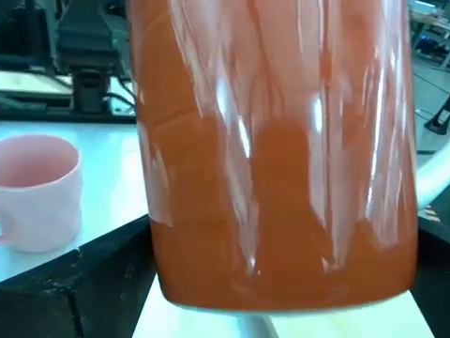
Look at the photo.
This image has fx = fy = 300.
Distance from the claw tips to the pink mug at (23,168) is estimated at 29.8 centimeters.
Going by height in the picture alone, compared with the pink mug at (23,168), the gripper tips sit lower.
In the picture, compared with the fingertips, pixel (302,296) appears lower.
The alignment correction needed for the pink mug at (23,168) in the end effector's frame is 23.0 centimeters left and 4.8 centimeters down.
